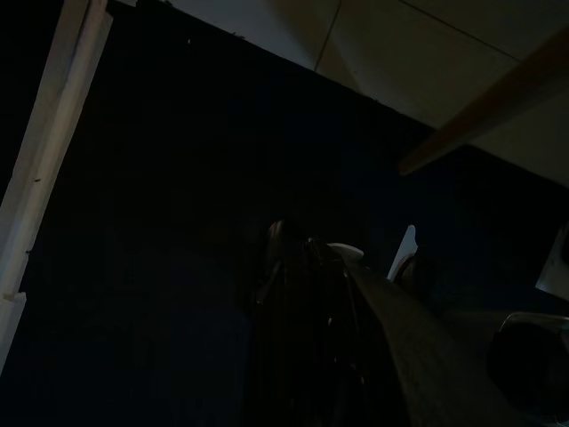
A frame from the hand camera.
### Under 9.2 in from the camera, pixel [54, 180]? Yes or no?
No

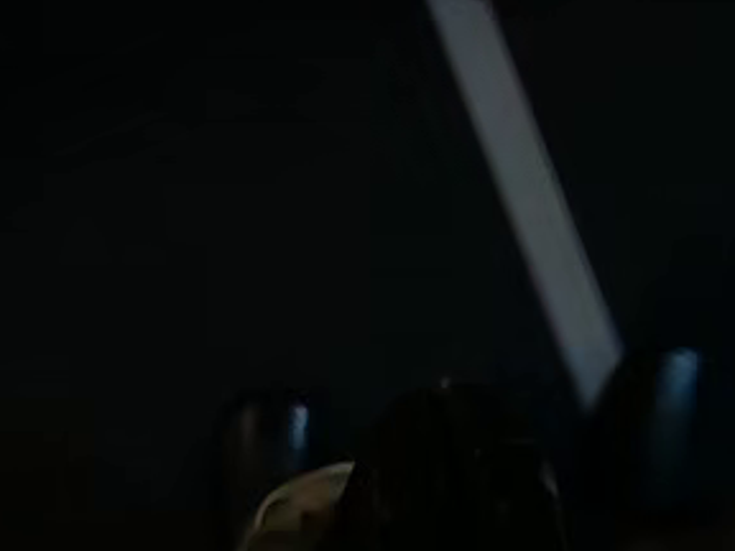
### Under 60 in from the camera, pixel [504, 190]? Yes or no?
Yes

